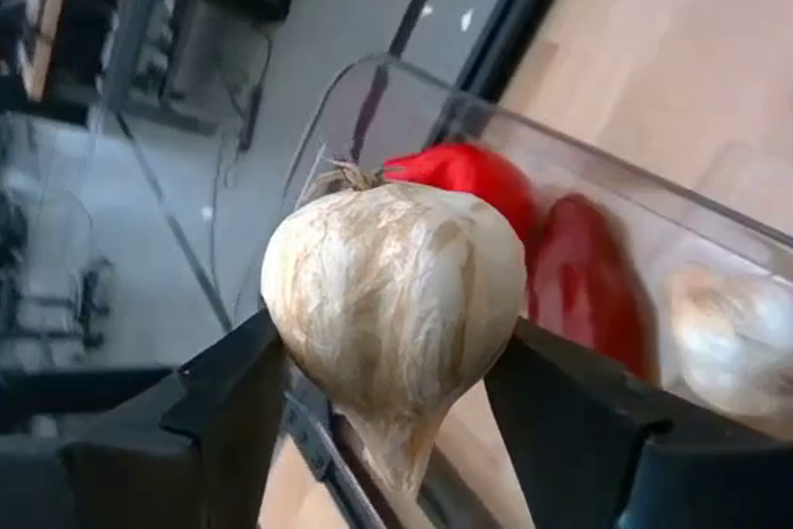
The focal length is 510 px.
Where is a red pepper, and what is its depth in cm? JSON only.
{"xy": [586, 294], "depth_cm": 20.1}
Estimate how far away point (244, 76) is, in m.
2.42
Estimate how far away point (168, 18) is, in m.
2.44
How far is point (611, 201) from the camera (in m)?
0.24
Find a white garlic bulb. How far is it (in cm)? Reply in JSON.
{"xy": [752, 333], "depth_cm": 15.9}
